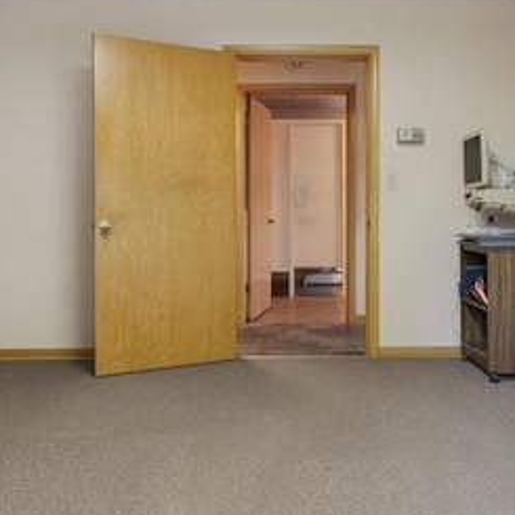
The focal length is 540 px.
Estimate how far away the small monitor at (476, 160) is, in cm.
324.6
